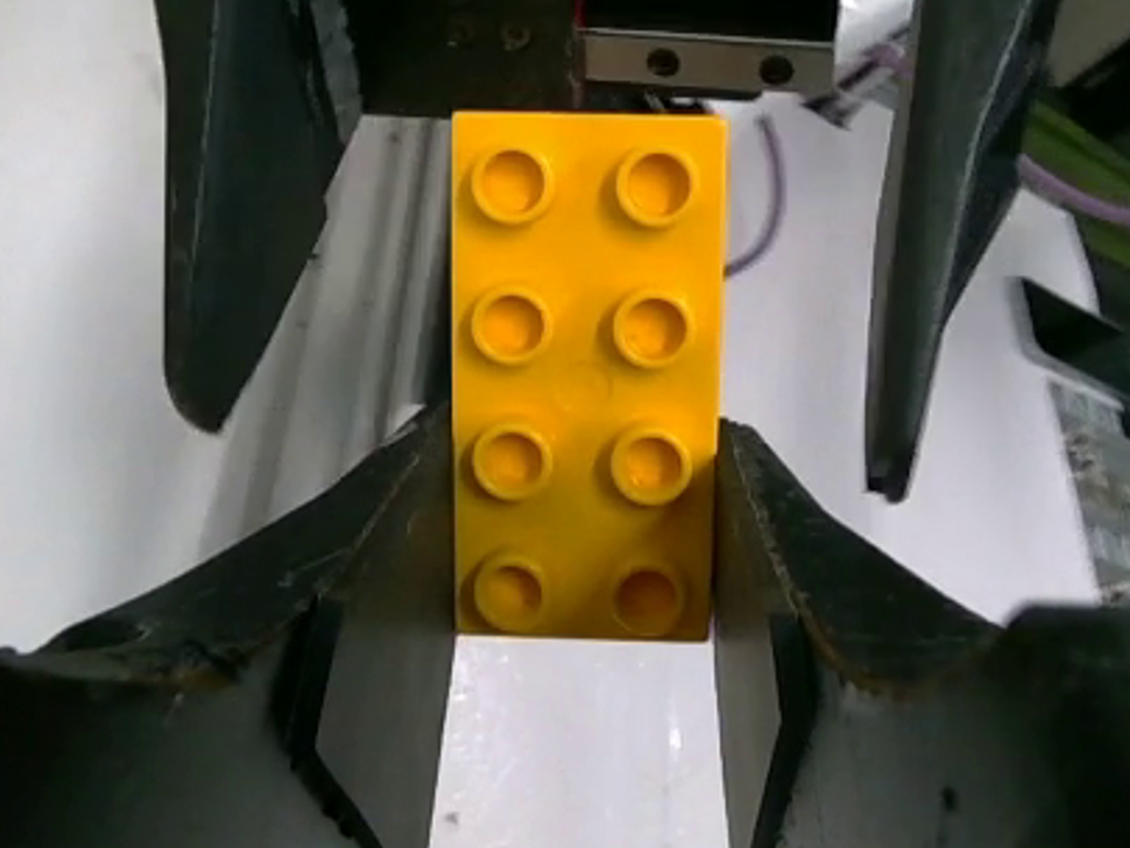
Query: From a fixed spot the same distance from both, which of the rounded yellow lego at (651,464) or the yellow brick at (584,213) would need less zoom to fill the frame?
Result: the yellow brick
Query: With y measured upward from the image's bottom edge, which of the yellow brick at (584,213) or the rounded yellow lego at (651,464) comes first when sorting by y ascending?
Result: the rounded yellow lego
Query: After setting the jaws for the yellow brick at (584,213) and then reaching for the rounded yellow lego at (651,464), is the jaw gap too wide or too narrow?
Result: too wide
